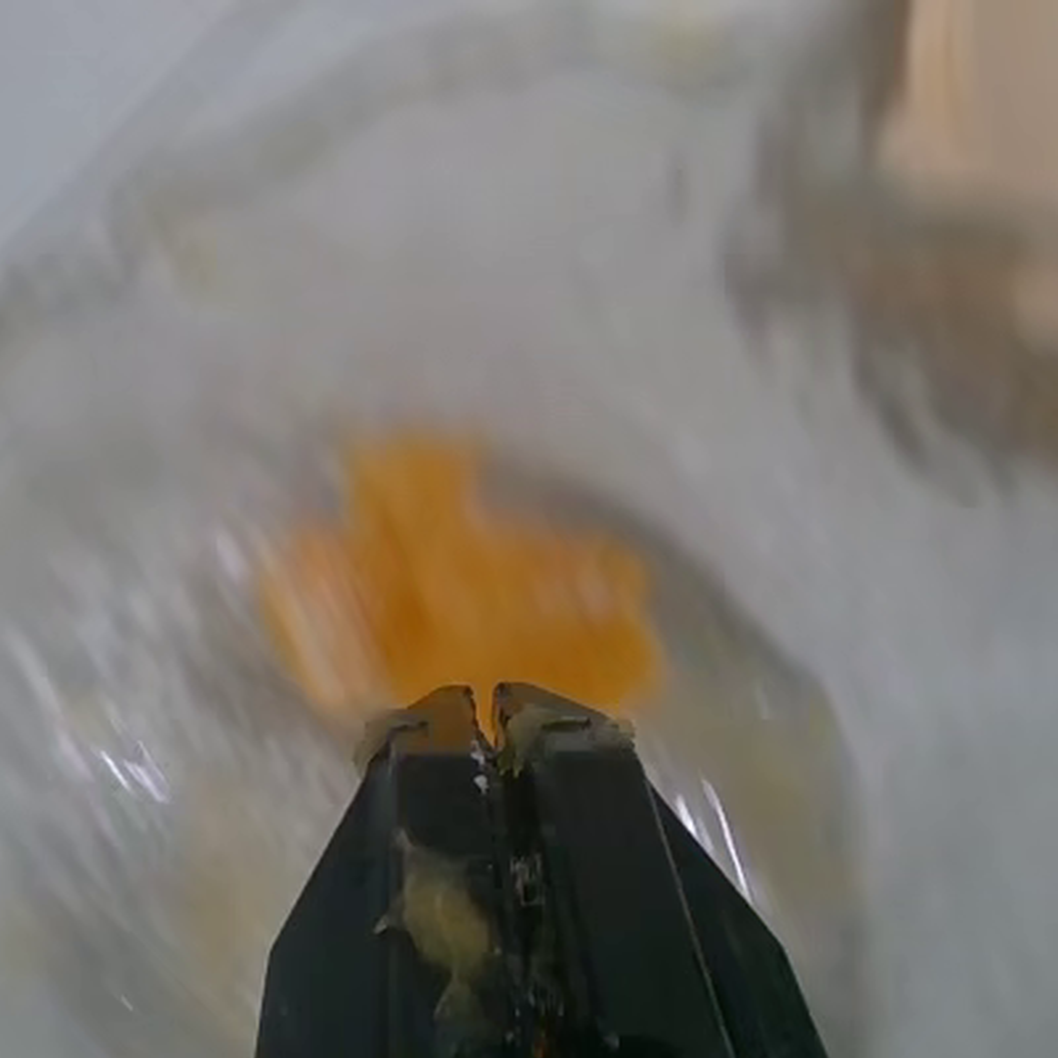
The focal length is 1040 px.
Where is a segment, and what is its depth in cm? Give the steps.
Location: (450, 596)
Edges: (257, 580), (651, 580)
Size in pixels = 651 − 257 = 394 px
Actual size ≈ 6.7 cm
Distance = focal length × actual size / size in pixels = 1040 × 6.7 / 394 = 17.7 cm
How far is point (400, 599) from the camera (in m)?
0.175
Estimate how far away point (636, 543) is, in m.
0.173
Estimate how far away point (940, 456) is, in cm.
17.0
